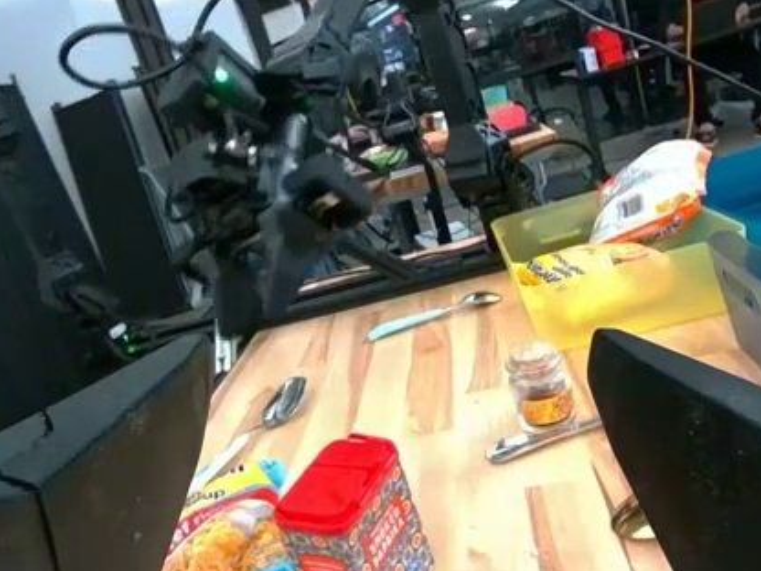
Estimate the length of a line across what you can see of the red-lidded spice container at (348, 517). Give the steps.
Actual size ≈ 6.9 cm
Edges: (290, 546), (412, 505)
Size in pixels = sqrt((412 - 290)^2 + (546 - 505)^2) = 129 px
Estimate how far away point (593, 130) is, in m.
3.942
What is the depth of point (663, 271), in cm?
48.3
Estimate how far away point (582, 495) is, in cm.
35.4
